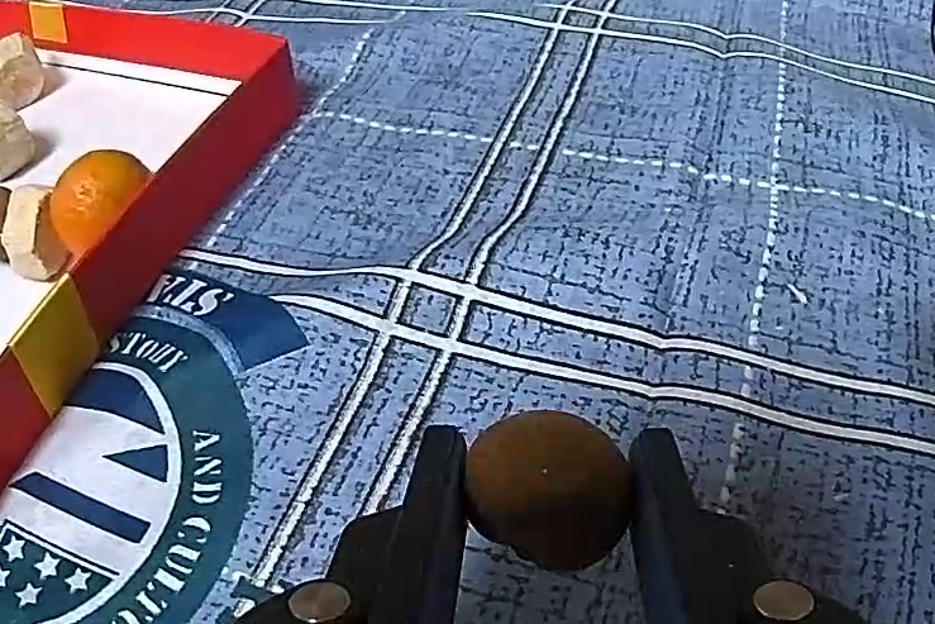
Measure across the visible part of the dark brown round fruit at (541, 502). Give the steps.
Physical size ~ 2.2 cm
Edge pixels: (517, 555), (581, 417)
Apparent size = sqrt((581 - 517)**2 + (555 - 417)**2) = 152 px
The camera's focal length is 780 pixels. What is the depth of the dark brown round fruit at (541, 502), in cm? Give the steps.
Distance from the camera = focal length * physical size / apparent size = 780 * 2.2 / 152 = 11.3 cm
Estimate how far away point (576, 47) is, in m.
0.283
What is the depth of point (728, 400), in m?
0.173
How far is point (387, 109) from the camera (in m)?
0.261
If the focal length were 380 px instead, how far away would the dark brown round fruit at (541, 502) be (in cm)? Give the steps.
Distance from the camera = focal length * physical size / apparent size = 380 * 2.2 / 152 = 5.5 cm
